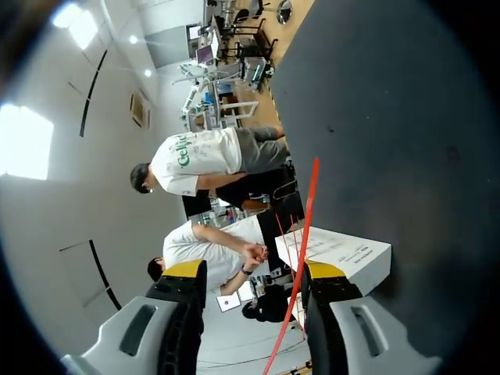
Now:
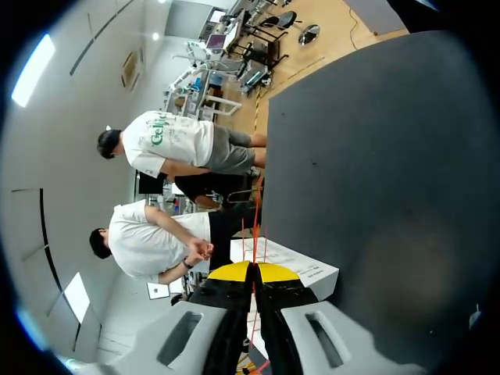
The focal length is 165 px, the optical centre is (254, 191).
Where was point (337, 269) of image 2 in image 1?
[388, 245]
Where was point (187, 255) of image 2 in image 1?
[244, 262]
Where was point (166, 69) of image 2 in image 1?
[173, 97]
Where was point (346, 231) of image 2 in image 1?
[388, 197]
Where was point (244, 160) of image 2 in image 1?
[276, 153]
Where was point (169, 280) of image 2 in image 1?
[231, 290]
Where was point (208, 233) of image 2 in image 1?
[260, 235]
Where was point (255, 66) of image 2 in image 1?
[252, 61]
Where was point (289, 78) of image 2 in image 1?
hidden
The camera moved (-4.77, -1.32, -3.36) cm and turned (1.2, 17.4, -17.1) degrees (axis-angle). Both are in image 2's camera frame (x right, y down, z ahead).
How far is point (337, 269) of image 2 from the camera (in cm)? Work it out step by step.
Match in image 1: (388, 245)
Lens distortion: too large to triangulate
Depth ≈ 26.5 cm
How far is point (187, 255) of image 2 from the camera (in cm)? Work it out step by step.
Match in image 1: (244, 262)
Lens distortion: too large to triangulate
Depth ≈ 82.2 cm
